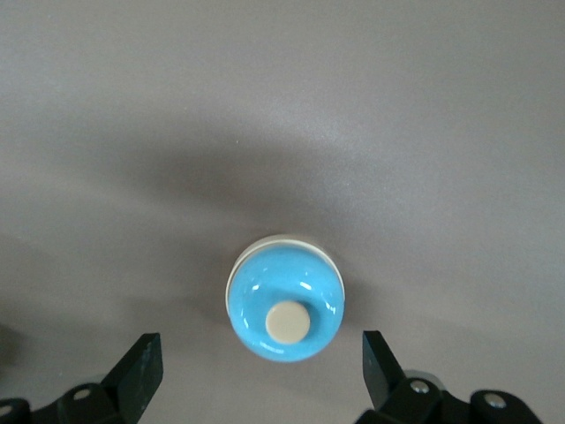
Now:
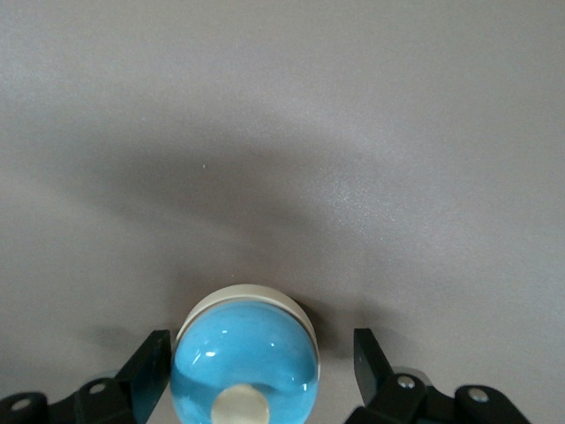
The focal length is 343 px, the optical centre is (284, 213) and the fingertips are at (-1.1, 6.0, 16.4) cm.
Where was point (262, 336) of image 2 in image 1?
[298, 267]
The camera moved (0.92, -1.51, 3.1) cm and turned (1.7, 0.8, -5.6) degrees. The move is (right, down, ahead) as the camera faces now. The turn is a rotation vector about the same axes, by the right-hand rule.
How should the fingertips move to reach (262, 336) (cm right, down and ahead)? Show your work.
In image 1: (298, 267)
Lens distortion: small
Without the rotation = (298, 267) rotated by (-1.7, -0.8, 5.6) degrees = (287, 278)
Parallax in y = 278 - 336 = -58 px
Pixels from centre = 278 - 213 = 65 px
Depth = (focal length * move down - pixels from centre * move ahead) / parallax = (343 * (-1.51) - 65 * 3.1) / (-58) = (-517.93 - 201.5) / (-58) = -719.43 / (-58) = 12.4 cm
Right of the camera = (x - centre x) * depth / focal length = (262 - 284) * 12.4 / 343 = -0.8 cm
Down from the camera = (y - centre y) * depth / focal length = (336 - 213) * 12.4 / 343 = 4.4 cm
From the fingertips = (right, down, depth) - fingertips = (-0.8, 4.4, 12.4) - (-1.1, 6.0, 16.4) = (0.3, -1.6, -4.0) cm
If I closed now, would that point be between the fingertips? no
